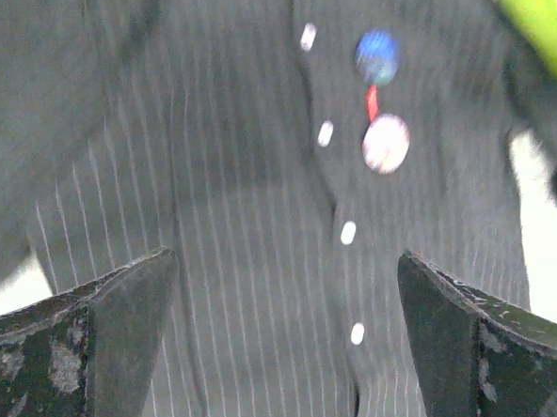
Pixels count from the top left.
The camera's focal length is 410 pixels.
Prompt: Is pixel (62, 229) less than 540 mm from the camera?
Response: yes

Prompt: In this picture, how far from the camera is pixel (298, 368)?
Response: 327 mm

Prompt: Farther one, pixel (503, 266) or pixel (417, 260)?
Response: pixel (503, 266)

